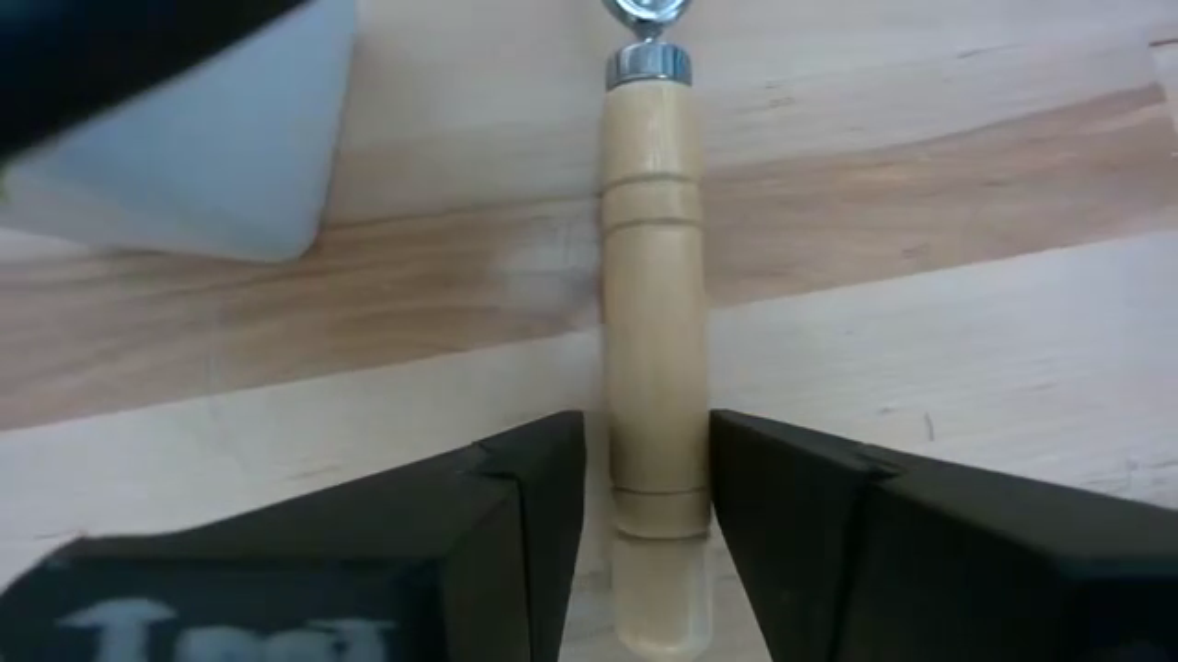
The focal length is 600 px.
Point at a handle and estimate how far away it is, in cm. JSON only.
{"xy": [654, 276], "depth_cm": 9.9}
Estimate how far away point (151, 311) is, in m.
0.10
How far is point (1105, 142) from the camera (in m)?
0.12
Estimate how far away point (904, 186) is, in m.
0.11
